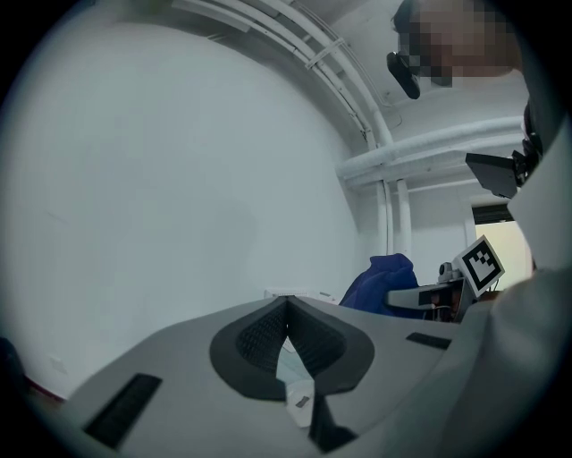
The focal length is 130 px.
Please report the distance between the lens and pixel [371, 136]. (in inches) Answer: About 46.6 inches from the camera.
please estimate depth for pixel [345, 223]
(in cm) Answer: Close to 121.4 centimeters.
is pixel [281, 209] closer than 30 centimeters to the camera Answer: No
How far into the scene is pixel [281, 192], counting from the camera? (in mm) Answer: Somewhere near 760 millimeters.
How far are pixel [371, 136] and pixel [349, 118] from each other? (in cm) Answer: It's about 71.4 centimeters.
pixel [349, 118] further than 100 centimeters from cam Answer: Yes
